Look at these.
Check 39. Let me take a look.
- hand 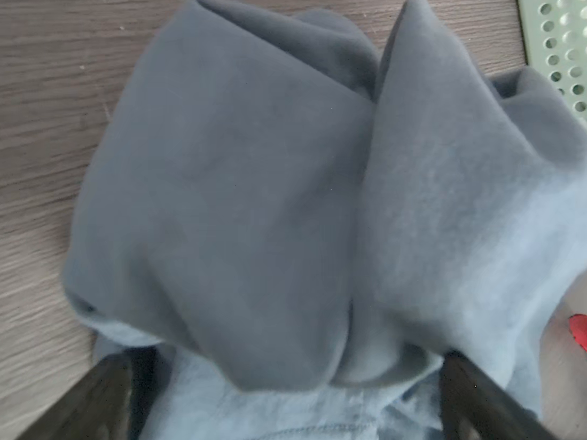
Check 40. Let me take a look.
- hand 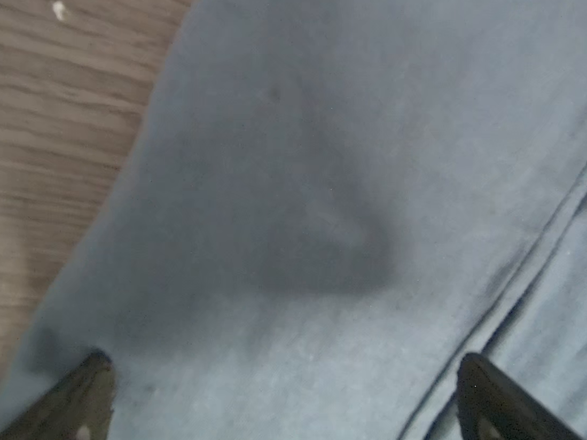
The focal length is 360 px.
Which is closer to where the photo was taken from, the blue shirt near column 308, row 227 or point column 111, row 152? Between the blue shirt near column 308, row 227 and point column 111, row 152, the lens is nearest to point column 111, row 152.
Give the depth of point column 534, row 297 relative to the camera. The estimated depth of point column 534, row 297 from the camera is 5.3 inches.
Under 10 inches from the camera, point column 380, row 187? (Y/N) Y
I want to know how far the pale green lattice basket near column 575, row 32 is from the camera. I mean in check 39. The photo places the pale green lattice basket near column 575, row 32 at a depth of 11.9 inches.
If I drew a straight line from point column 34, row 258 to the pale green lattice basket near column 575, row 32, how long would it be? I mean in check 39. Between point column 34, row 258 and the pale green lattice basket near column 575, row 32, the distance is 16.3 inches.
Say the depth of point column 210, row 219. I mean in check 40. Looking through the camera, point column 210, row 219 is about 3.8 inches away.
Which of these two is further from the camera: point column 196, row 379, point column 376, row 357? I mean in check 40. Between point column 196, row 379 and point column 376, row 357, the more distant from the lens is point column 376, row 357.
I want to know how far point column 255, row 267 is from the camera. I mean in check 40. Point column 255, row 267 has a depth from the camera of 4.1 inches.
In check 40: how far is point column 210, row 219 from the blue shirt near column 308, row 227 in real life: Measured in 3D, the distance from the blue shirt near column 308, row 227 to point column 210, row 219 is 1.1 inches.
